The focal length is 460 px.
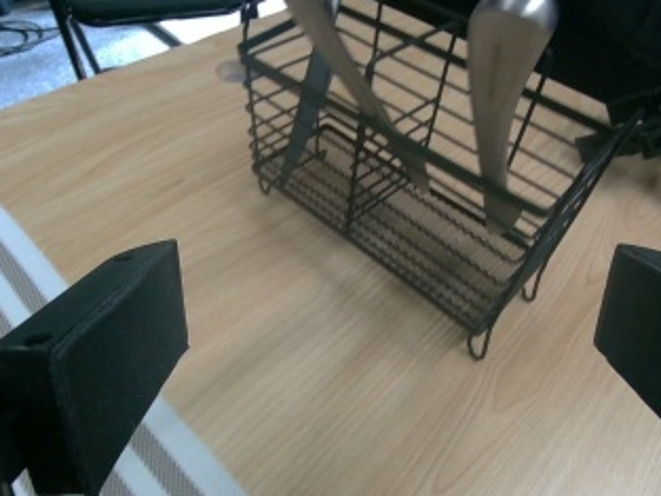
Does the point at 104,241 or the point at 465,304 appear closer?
the point at 465,304

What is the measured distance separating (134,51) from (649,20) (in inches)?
59.88

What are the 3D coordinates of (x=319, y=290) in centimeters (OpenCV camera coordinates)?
(-0.7, 2.8, 30.6)

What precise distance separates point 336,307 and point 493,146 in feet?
0.548

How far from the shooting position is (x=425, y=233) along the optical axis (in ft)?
1.112

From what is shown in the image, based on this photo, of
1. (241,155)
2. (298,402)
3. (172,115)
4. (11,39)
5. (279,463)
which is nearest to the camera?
(279,463)

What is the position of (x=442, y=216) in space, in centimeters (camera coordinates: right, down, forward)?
(8.6, -2.4, 34.9)

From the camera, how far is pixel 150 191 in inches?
14.25

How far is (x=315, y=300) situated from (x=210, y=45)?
357mm

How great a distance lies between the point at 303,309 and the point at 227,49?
1.137ft

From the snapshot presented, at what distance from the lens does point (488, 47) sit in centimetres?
10.5

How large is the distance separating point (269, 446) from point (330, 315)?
87 millimetres

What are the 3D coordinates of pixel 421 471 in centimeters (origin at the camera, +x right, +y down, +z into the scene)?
(4.7, 11.6, 23.5)

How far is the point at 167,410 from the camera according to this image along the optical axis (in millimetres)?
253

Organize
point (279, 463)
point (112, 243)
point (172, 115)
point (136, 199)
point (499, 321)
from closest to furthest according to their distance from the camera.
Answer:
point (279, 463) → point (499, 321) → point (112, 243) → point (136, 199) → point (172, 115)

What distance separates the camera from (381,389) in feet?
0.864

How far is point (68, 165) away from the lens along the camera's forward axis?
1.238 feet

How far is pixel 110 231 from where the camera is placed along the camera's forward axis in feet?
1.098

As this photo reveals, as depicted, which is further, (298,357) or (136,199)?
(136,199)

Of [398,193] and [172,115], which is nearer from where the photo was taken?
[398,193]

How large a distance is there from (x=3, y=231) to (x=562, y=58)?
4.322 ft

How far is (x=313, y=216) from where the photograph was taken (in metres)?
0.349

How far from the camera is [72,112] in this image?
423 mm
